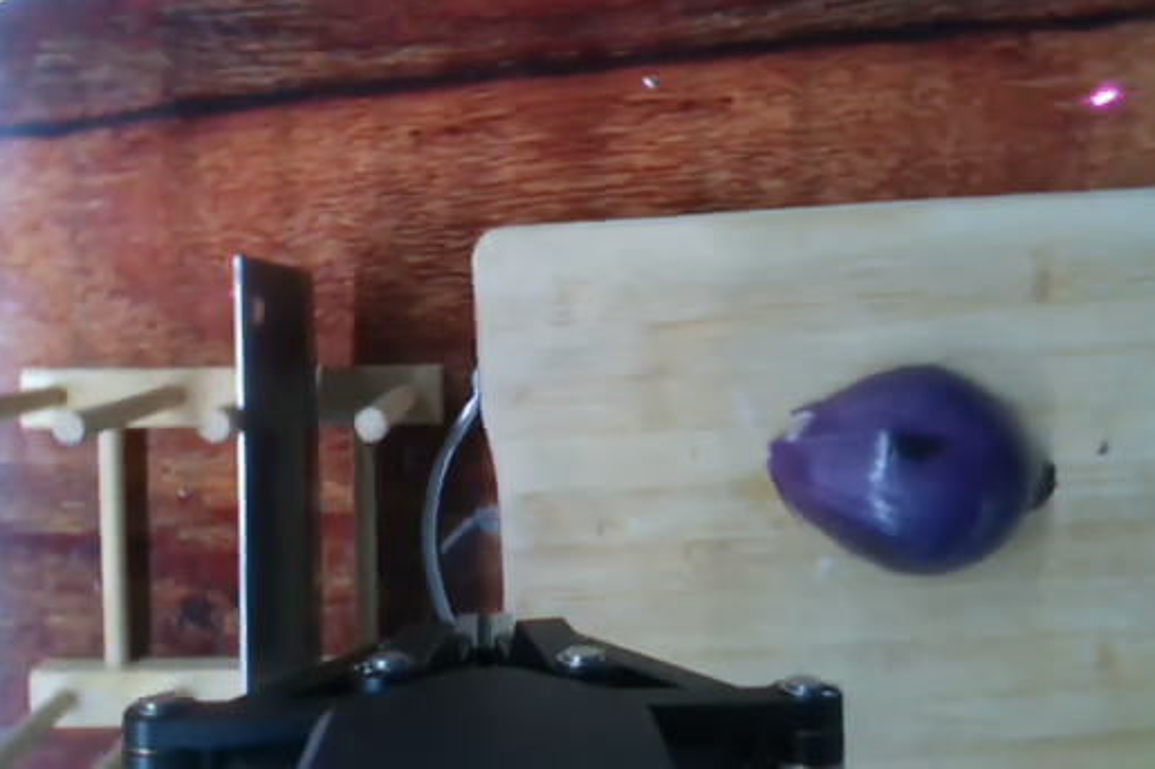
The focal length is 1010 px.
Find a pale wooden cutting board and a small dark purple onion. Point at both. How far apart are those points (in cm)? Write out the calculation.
Pale wooden cutting board: pixel (680, 366), depth ≈ 37.0 cm
Small dark purple onion: pixel (911, 467), depth ≈ 34.1 cm
Difference in the image plane ≈ 8.0 cm
Depth difference = 37.0 - 34.1 = 2.9 cm
Distance = √(difference in the image plane² + depth difference²) = √(8.0² + 2.9²) = 8.5 cm
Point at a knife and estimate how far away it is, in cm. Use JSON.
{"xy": [276, 456], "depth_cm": 32.0}
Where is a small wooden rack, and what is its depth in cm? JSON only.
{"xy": [117, 411], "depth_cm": 30.9}
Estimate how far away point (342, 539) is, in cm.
38.8
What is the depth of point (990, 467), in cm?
34.2
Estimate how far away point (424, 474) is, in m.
0.388
